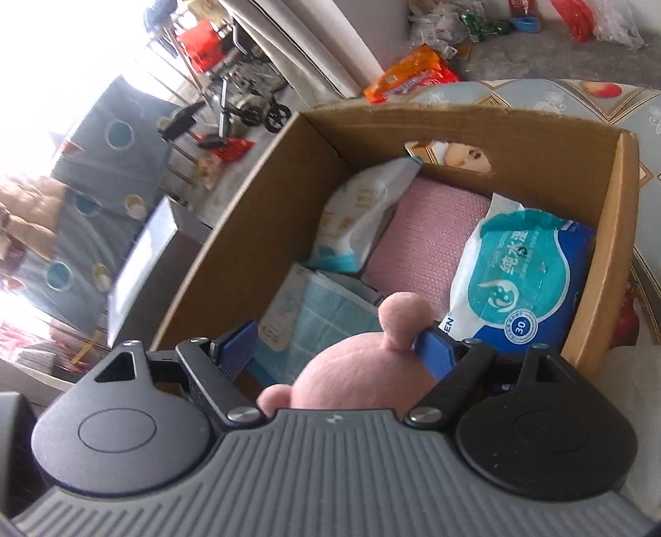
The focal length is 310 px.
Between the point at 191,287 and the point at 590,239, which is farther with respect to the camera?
the point at 191,287

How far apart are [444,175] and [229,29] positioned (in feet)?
6.61

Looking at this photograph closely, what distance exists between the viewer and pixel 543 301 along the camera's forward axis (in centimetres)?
15.7

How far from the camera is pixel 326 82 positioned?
1355 mm

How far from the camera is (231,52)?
139.3 cm

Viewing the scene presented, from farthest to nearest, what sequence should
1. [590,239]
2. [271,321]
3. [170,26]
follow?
[170,26] > [271,321] > [590,239]

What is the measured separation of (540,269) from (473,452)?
161mm

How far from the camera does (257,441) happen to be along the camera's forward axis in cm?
5.1

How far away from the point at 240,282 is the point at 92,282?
2277mm

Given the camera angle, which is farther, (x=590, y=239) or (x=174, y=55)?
(x=174, y=55)

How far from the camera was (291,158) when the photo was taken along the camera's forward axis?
0.29 meters

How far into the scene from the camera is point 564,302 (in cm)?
14.9

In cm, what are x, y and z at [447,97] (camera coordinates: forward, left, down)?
(36.2, -15.1, -21.1)

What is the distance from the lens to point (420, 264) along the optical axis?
237mm

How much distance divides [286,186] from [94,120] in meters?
2.18

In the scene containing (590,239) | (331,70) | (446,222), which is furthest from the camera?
(331,70)

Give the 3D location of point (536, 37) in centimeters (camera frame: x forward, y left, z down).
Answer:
(89.6, -88.9, -95.5)

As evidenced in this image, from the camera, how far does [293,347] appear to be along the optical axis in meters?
0.28

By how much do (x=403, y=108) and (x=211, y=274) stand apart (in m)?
0.22

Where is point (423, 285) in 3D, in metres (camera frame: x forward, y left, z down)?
(0.231, -0.067, 0.025)

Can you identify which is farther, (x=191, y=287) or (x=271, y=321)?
(x=271, y=321)

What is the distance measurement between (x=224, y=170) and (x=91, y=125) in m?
1.08

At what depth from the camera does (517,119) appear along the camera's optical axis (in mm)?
157
